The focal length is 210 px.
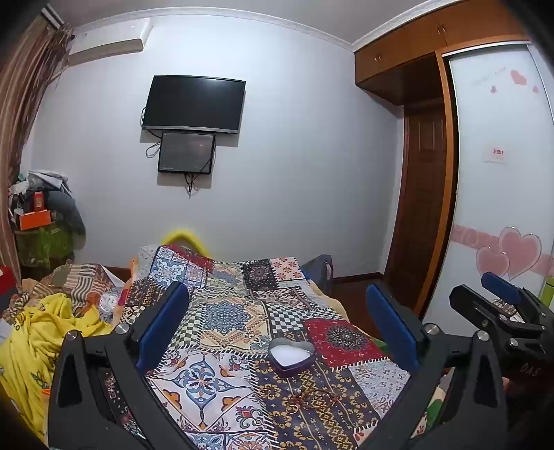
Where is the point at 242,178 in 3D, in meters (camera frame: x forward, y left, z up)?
(1.567, 0.267, 0.338)

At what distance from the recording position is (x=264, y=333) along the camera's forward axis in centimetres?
47.9

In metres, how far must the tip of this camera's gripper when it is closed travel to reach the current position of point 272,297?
0.709

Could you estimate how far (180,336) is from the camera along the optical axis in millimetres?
391

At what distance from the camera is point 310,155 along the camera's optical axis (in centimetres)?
170.0

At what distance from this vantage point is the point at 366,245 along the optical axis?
210.7 cm

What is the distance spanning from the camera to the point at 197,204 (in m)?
1.500

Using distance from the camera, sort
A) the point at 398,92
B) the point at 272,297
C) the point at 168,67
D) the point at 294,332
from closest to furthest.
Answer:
the point at 294,332 → the point at 272,297 → the point at 168,67 → the point at 398,92

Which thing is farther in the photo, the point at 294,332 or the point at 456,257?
the point at 456,257

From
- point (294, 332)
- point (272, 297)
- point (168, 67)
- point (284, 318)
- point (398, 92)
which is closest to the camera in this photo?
point (294, 332)

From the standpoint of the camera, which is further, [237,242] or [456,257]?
[237,242]

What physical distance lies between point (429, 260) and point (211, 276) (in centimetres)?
186.2

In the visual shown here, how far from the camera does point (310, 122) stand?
1.639 meters

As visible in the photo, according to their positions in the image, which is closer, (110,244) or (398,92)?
(110,244)

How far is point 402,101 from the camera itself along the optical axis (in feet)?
5.675

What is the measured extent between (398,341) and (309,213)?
1749 millimetres

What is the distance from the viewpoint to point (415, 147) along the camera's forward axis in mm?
1778

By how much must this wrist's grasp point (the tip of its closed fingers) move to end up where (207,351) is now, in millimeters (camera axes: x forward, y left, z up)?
(238, 145, -234)

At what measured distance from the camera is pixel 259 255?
1740 millimetres

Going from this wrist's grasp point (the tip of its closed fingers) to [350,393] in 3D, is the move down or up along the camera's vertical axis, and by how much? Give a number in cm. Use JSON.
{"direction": "down", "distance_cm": 28.0}

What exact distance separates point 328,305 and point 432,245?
152.0 centimetres

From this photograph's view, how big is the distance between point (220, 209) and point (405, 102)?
2.196 metres

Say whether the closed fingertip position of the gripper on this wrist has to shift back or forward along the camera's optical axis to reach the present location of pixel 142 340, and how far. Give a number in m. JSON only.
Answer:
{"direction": "back", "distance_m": 0.067}

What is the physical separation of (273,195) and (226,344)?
1.362 m

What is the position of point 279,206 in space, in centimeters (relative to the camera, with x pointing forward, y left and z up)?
(170.5, -1.2, 13.4)

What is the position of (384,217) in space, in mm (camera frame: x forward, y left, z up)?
(2119, -1164, 62)

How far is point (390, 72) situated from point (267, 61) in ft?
3.465
